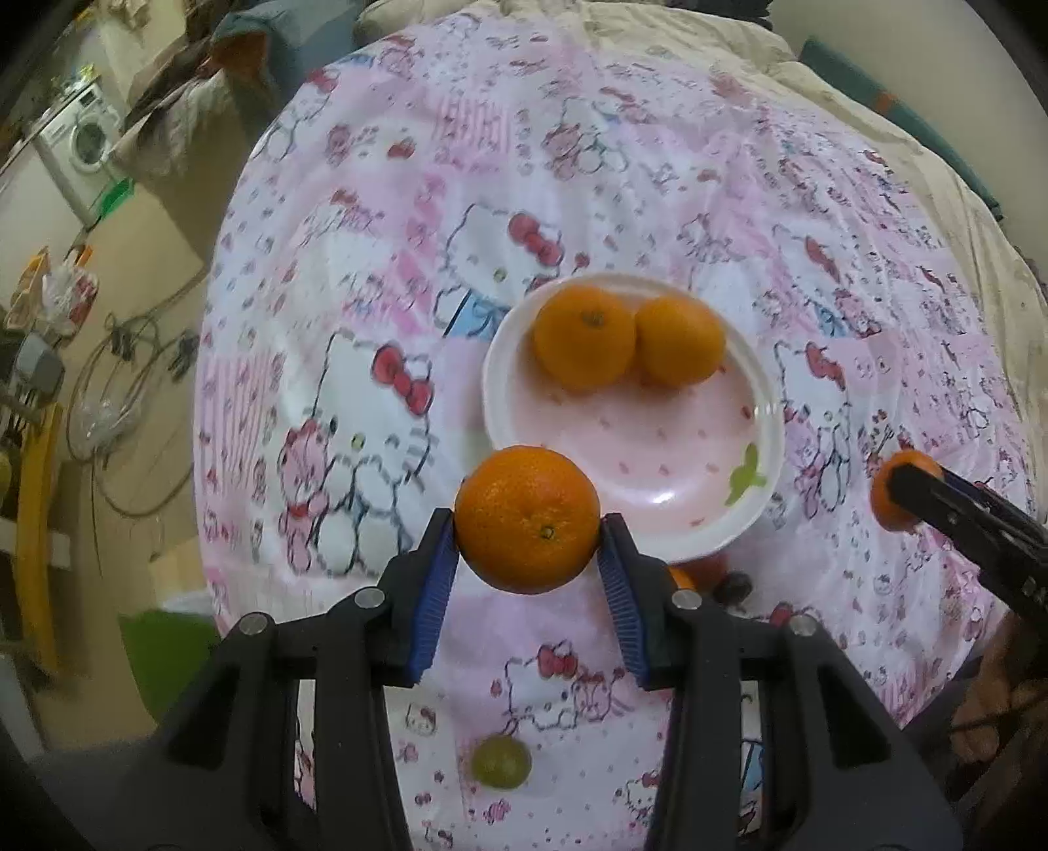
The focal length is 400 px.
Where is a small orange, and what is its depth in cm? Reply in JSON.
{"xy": [525, 509], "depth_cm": 10.5}
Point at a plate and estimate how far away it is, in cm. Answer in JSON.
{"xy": [689, 462], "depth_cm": 24.4}
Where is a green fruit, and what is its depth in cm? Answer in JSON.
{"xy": [500, 763], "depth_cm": 14.2}
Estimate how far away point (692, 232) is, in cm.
30.8
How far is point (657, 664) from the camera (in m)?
0.062
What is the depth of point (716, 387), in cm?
26.5
